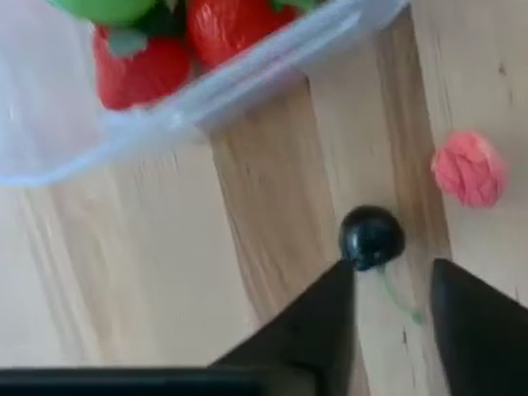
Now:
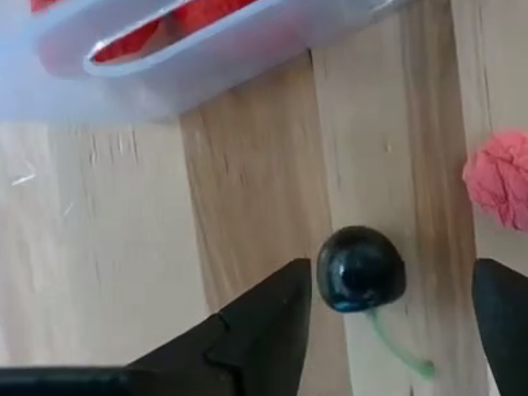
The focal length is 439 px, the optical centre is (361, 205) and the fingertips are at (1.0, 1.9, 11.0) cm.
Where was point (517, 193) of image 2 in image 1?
[470, 181]
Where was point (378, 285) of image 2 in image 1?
[383, 248]
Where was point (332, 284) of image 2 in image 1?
[350, 252]
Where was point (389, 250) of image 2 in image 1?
[391, 221]
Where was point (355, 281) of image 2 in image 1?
[366, 247]
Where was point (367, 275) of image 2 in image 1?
[376, 241]
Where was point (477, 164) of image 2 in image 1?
[440, 159]
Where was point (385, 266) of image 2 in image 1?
[388, 234]
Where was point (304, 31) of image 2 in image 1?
[302, 67]
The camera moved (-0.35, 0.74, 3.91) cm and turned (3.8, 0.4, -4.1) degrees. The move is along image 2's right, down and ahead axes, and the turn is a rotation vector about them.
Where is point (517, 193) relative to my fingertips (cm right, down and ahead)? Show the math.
Match in image 1: (470, 181)
Lens distortion: small
Corrected for the turn = (470, 181) rotated by (-3.8, -0.4, 4.1) degrees = (467, 218)
Disparity in x = 467 - 517 = -50 px
Pixels from centre = 467 - 361 = 106 px
Depth = (focal length × move right - pixels from centre × move ahead) / disparity = (439 × (-0.35) - 106 × 3.91) / (-50) = (-153.65 - 414.46) / (-50) = -568.11 / (-50) = 11.4 cm
Right of the camera = (x - centre x) × depth / focal length = (517 - 361) × 11.4 / 439 = 4.1 cm
Down from the camera = (y - centre y) × depth / focal length = (193 - 205) × 11.4 / 439 = -0.3 cm
From the fingertips = (right, down, depth) - fingertips = (4.1, -0.3, 11.4) - (1.0, 1.9, 11.0) = (3.1, -2.2, 0.4) cm
Between the fingers? no
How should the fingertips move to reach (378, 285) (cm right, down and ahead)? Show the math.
Match in image 1: (383, 248)
Lens distortion: small
Corrected for the turn = (383, 248) rotated by (-3.8, -0.4, 4.1) degrees = (376, 279)
Disparity in y = 279 - 285 = -6 px, too small to triangulate
Depth by eye ≈ 12.5 cm
Right of the camera = (x - centre x) × depth / focal length = (378 - 361) × 12.5 / 439 = 0.5 cm
Down from the camera = (y - centre y) × depth / focal length = (285 - 205) × 12.5 / 439 = 2.3 cm
From the fingertips = (right, down, depth) - fingertips = (0.5, 2.3, 12.5) - (1.0, 1.9, 11.0) = (-0.5, 0.4, 1.5) cm
Between the fingers? maybe
